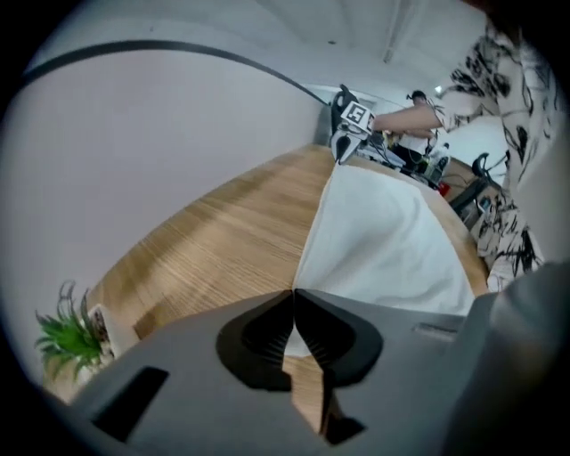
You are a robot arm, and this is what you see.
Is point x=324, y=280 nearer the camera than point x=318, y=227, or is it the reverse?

point x=324, y=280

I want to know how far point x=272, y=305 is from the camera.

0.079 m

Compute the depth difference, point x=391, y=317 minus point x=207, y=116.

-0.106 m

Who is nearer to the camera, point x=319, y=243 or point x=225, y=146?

point x=319, y=243

